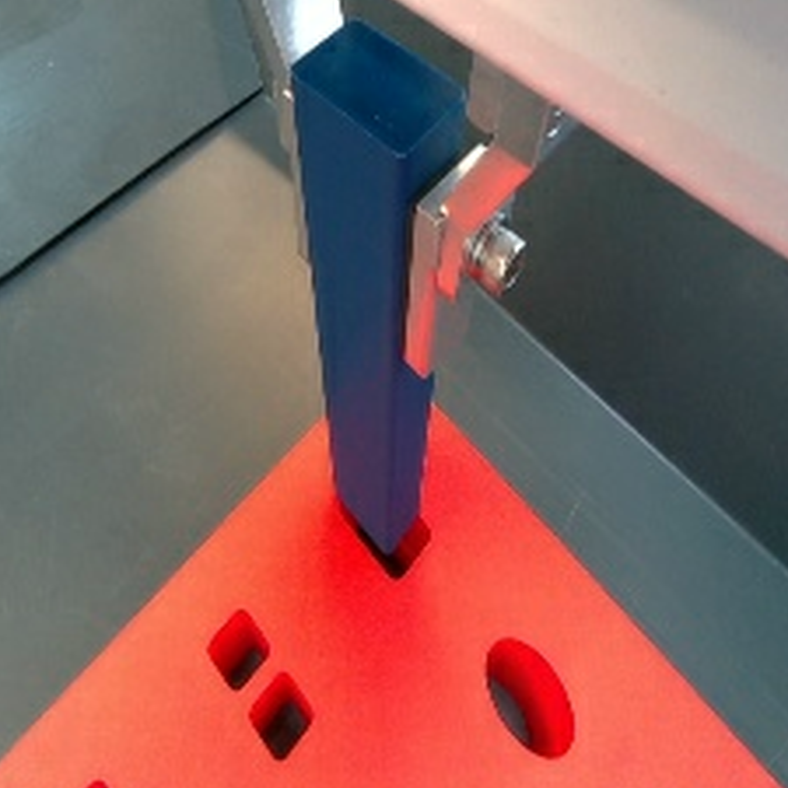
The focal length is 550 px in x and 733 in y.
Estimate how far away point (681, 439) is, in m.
0.302
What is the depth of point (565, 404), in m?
0.322
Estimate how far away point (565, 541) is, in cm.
28.8
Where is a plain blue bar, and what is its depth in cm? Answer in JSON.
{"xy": [379, 124], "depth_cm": 10.7}
